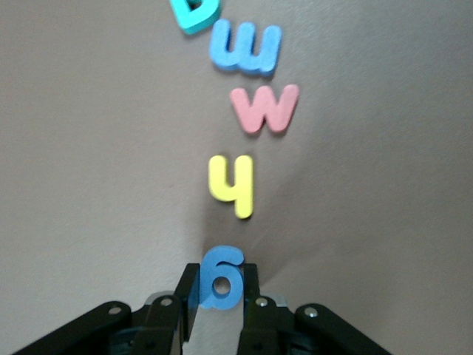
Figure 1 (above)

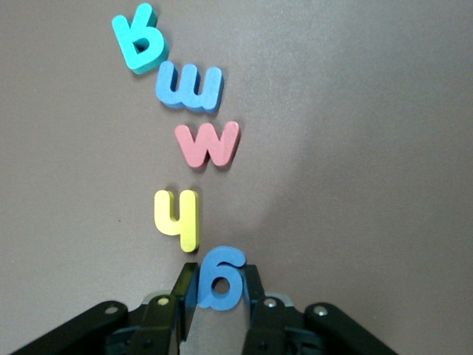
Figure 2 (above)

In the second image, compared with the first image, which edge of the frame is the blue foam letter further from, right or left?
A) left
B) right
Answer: B) right
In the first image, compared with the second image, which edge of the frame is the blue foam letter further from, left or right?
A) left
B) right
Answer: A) left
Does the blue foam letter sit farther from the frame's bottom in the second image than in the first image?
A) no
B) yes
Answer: B) yes
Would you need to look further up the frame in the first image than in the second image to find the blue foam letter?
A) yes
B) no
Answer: B) no
